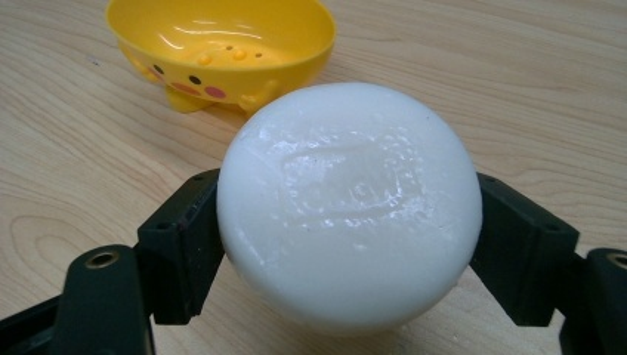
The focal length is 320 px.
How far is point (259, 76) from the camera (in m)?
0.141
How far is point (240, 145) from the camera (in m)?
0.078
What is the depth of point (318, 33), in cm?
16.2
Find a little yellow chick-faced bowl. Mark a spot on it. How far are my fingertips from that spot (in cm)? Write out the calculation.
Where the fingertips would meet: at (338, 196), depth ≈ 11.2 cm
Little yellow chick-faced bowl: at (222, 45), depth ≈ 19.7 cm
Ahead = object depth − fingertip depth = 19.7 − 11.2 = 8.5 cm
Right of the fingertips ≈ -6.4 cm
Down from the fingertips ≈ -8.8 cm
Straight-line distance = √(ahead² + right² + down²) = √(8.5² + (-6.4)² + (-8.8)²) = 13.8 cm
